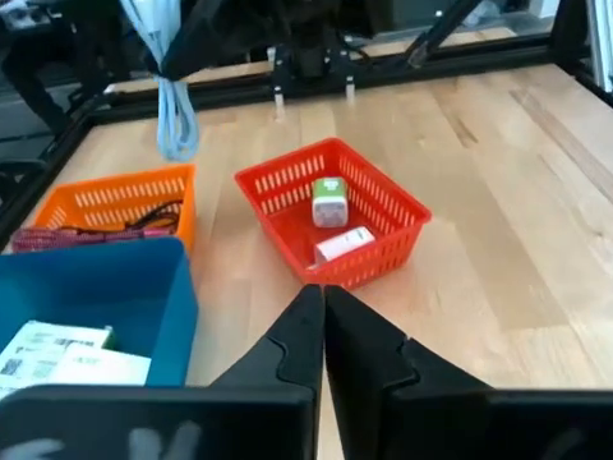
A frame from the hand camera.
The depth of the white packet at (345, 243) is 0.326 m.
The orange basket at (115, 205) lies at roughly 0.433 m from the camera.
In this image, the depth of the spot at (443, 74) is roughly 0.633 m.
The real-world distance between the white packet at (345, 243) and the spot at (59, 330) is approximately 0.242 m.
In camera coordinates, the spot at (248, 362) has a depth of 0.066 m.
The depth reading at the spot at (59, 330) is 0.323 m.
